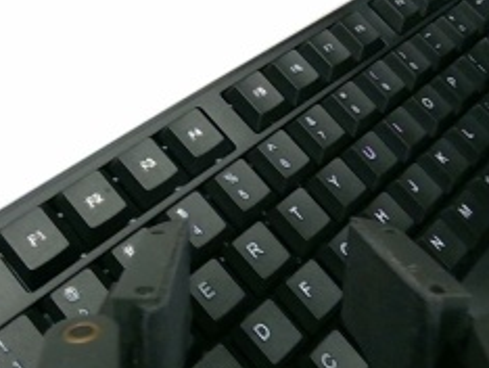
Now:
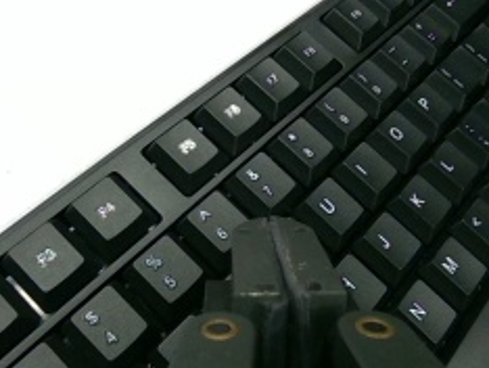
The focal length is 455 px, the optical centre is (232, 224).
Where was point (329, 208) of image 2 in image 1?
[370, 154]
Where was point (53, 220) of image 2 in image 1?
[151, 138]
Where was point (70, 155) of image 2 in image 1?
[151, 96]
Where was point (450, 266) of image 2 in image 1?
[465, 212]
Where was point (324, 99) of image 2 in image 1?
[371, 68]
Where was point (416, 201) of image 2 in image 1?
[441, 158]
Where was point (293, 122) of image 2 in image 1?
[345, 83]
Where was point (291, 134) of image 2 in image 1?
[343, 93]
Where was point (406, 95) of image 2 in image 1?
[437, 73]
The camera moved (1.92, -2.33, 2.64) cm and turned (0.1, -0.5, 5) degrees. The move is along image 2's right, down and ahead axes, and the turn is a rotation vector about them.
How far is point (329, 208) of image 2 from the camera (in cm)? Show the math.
Match in image 1: (370, 154)
Lens distortion: small
Corrected for the turn = (370, 154) rotated by (-0.1, 0.5, -5) degrees = (368, 143)
Shift in y = 143 − 208 = -65 px
Pixels from centre = 143 − 224 = -81 px
Depth = (focal length × move down − pixels from centre × move ahead) ÷ shift = (455 × (-2.33) − (-81) × 2.64) ÷ (-65) = (-1060.15 − (-213.84)) ÷ (-65) = -846.31 ÷ (-65) = 13.0 cm
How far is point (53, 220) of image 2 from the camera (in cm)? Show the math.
Match in image 1: (151, 138)
Lens distortion: small
Corrected for the turn = (151, 138) rotated by (-0.1, 0.5, -5) degrees = (148, 146)
Shift in x = 148 − 53 = 95 px
Pixels from centre = 148 − 232 = -84 px
Depth = (focal length × move right − pixels from centre × move ahead) ÷ shift = (455 × 1.92 − (-84) × 2.64) ÷ 95 = (873.6 − (-221.76)) ÷ 95 = 1095.36 ÷ 95 = 11.5 cm
